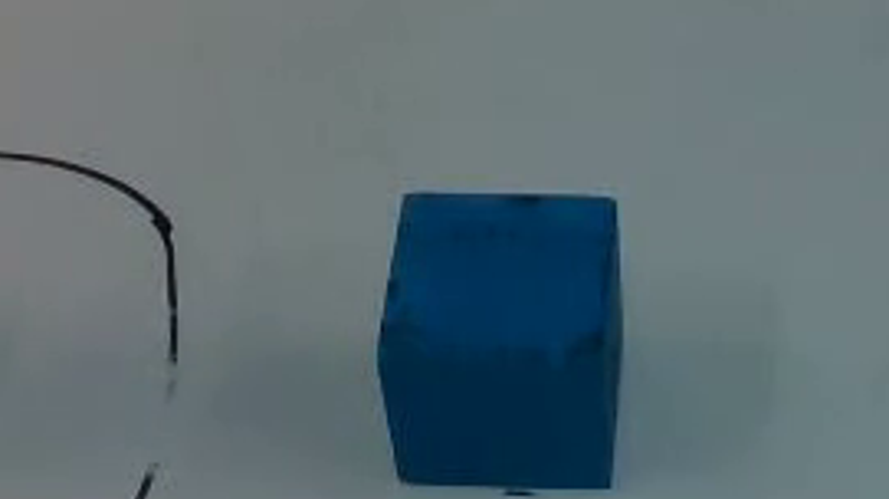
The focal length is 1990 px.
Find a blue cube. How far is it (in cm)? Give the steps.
Position in the image: (500, 316)
Endpoints: (500, 195), (500, 487)
Apparent size = 487 − 195 = 292 px
Real size ≈ 6.8 cm
Distance = focal length × real size ÷ apparent size = 1990 × 6.8 ÷ 292 = 46.3 cm
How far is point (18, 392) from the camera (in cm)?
49.1
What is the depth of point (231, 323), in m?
0.503
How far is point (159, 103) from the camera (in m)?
0.555
